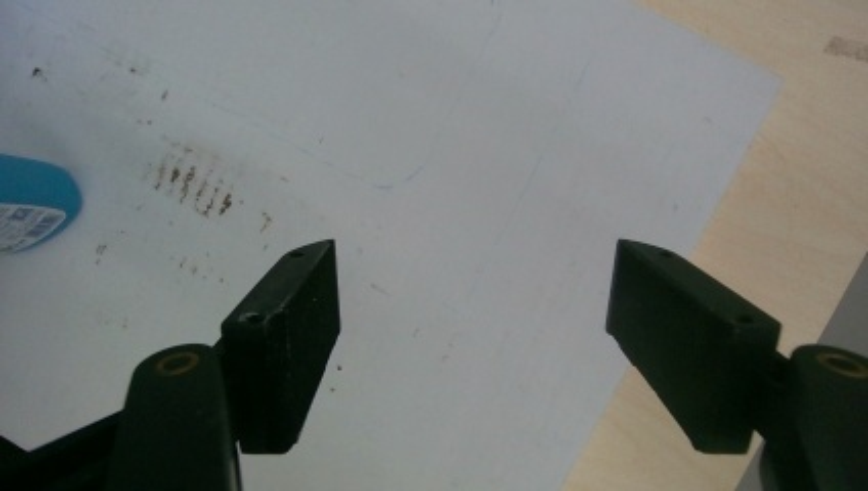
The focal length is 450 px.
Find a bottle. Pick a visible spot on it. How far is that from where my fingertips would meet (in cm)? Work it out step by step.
Where the fingertips would meet: at (468, 271), depth ≈ 11.2 cm
Bottle: at (35, 199), depth ≈ 29.5 cm
Forward = object depth − fingertip depth = 29.5 − 11.2 = 18.3 cm
Right of the fingertips ≈ -27.4 cm
Down from the fingertips ≈ -3.7 cm
Straight-line distance = √(forward² + right² + down²) = √(18.3² + (-27.4)² + (-3.7)²) = 33.2 cm
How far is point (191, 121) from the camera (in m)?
0.329
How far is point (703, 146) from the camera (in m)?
0.316
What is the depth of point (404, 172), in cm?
32.2
